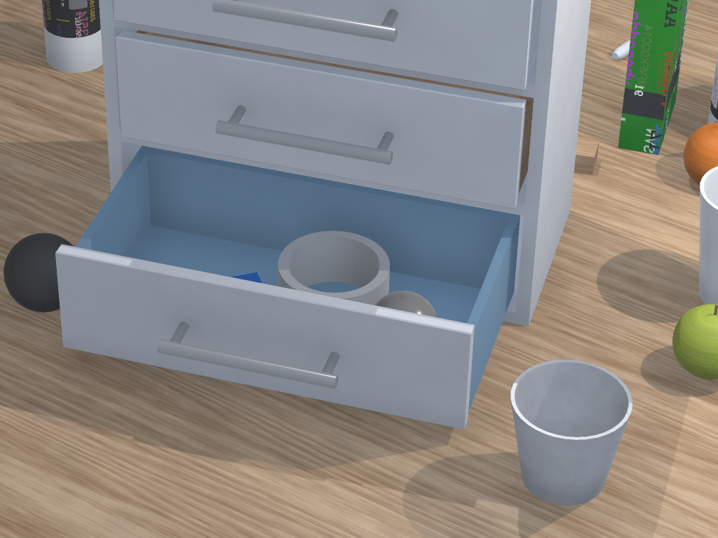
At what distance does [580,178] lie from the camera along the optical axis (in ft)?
6.47

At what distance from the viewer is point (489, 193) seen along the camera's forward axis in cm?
171.5

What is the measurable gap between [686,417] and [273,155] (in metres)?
0.40

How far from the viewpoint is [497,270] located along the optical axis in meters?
1.71

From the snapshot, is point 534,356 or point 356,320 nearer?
point 356,320

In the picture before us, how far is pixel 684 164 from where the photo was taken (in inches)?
76.97

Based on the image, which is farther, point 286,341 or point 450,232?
point 450,232

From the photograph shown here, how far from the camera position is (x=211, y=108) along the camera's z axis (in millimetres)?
1742

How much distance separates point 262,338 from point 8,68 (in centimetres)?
56.4

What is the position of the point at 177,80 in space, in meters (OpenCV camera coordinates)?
(-0.147, -0.154, 1.735)

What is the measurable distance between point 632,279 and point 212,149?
0.39 metres

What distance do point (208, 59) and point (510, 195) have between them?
26.6 cm

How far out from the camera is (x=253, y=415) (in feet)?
5.58

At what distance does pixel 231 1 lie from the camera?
64.51 inches

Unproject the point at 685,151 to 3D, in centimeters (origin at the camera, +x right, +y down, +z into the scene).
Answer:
(29.8, -10.7, 194.9)

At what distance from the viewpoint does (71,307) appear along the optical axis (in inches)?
67.53
